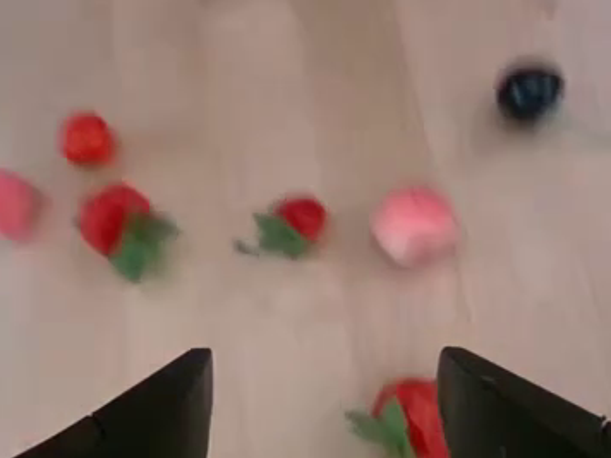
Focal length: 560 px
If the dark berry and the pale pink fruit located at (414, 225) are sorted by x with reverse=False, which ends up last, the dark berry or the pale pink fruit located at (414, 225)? The dark berry.
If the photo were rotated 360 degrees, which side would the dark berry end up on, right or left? Right.
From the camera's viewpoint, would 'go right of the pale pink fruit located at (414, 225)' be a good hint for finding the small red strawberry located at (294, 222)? No.
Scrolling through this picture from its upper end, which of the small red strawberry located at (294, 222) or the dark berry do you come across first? The dark berry.
